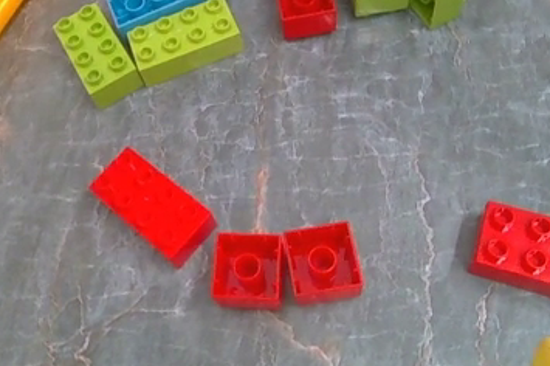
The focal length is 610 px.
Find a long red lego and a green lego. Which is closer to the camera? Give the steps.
Long red lego: pixel (541, 253), depth ≈ 27.0 cm
Green lego: pixel (101, 59), depth ≈ 36.7 cm
Compare the depths: 27.0 < 36.7
Closer: long red lego
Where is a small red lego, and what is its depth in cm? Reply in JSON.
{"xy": [307, 8], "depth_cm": 35.6}
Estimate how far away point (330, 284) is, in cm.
28.8
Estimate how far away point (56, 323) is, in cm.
31.5
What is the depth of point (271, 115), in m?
0.350
